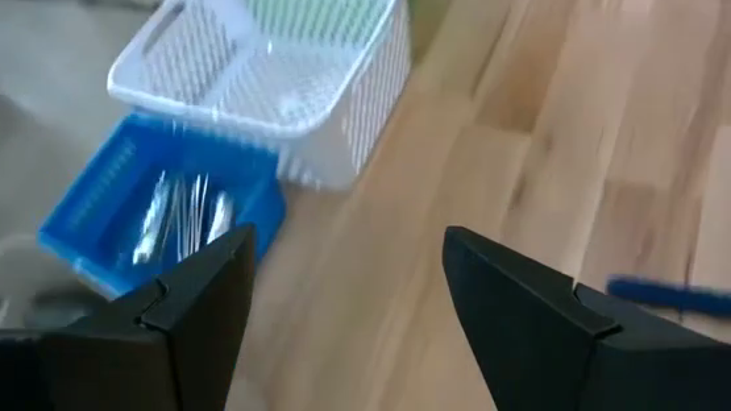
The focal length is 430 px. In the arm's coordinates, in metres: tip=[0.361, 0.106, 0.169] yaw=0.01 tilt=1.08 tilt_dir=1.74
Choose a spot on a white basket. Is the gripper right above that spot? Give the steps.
White basket: at (266, 54)
Going straight down, the gripper lands at: (417, 397)
Gap right in the image ≈ -0.090 m
Gap up in the image ≈ 0.291 m
Image right, in the arm's axes = (cos(yaw), sin(yaw)) = (cos(0.01), sin(0.01)) = (1.000, 0.010)
Image up, in the arm's axes = (-sin(yaw), cos(yaw)) = (-0.010, 1.000)
Move = gap right × image right + gap up × image up = -0.090 × (1.000, 0.010) + 0.291 × (-0.010, 1.000) = (-0.093, 0.290) m
Target = tip + move = (0.361, 0.106) + (-0.093, 0.290) = (0.268, 0.396) m
Distance to move = √((-0.093)² + 0.290²) = 0.305 m
Lined up (within 0.02 m)? 0.305 ≥ 0.02, so no
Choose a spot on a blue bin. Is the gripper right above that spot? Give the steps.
Blue bin: at (91, 227)
Going straight down, the gripper lands at: (417, 397)
Gap right in the image ≈ -0.222 m
Gap up in the image ≈ 0.124 m
Image right, in the arm's axes = (cos(yaw), sin(yaw)) = (cos(0.01), sin(0.01)) = (1.000, 0.010)
Image up, in the arm's axes = (-sin(yaw), cos(yaw)) = (-0.010, 1.000)
Move = gap right × image right + gap up × image up = -0.222 × (1.000, 0.010) + 0.124 × (-0.010, 1.000) = (-0.223, 0.122) m
Target = tip + move = (0.361, 0.106) + (-0.223, 0.122) = (0.138, 0.228) m
Distance to move = √((-0.223)² + 0.122²) = 0.254 m
Lined up (within 0.02 m)? 0.254 ≥ 0.02, so no
